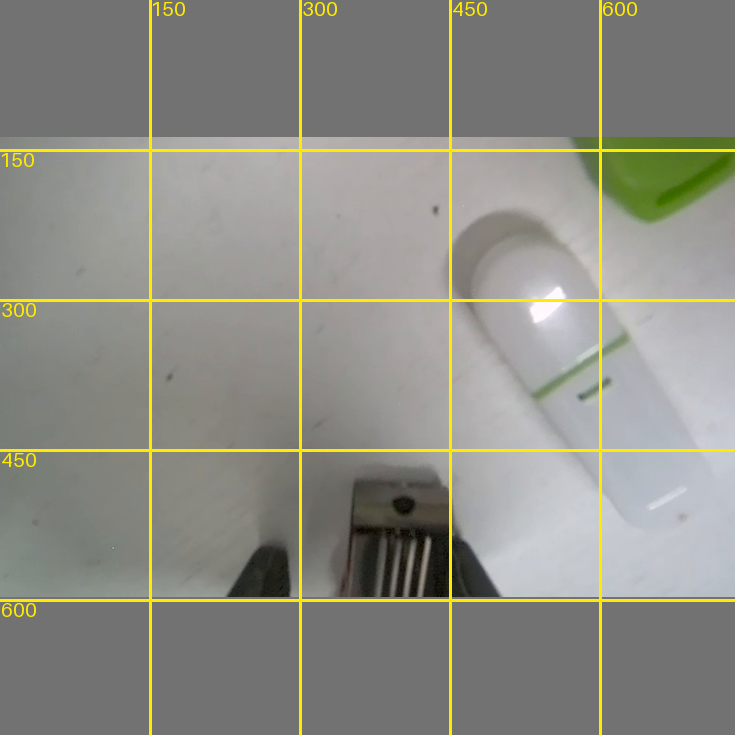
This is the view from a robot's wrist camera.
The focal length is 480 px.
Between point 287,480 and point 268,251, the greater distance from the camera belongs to point 287,480.
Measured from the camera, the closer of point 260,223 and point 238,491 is point 260,223.
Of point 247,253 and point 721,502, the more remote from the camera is point 721,502.
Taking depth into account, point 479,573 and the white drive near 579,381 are 4 centimeters apart.
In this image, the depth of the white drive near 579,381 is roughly 7 centimeters.
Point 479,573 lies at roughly 9 centimeters from the camera.
